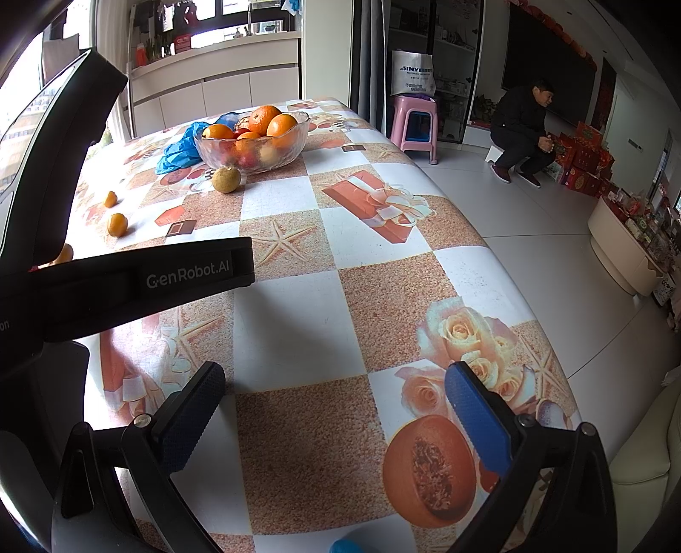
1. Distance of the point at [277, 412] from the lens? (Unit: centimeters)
The depth is 10.7 cm.
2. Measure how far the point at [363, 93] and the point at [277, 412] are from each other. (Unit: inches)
Approximately 64.6 in.
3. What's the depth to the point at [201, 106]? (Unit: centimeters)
Looks like 114.2 cm.
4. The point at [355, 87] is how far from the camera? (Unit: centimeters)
It's 119.0 cm away.
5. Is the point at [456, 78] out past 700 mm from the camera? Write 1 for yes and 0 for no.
1
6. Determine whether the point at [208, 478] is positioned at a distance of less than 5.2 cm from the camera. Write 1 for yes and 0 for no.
0
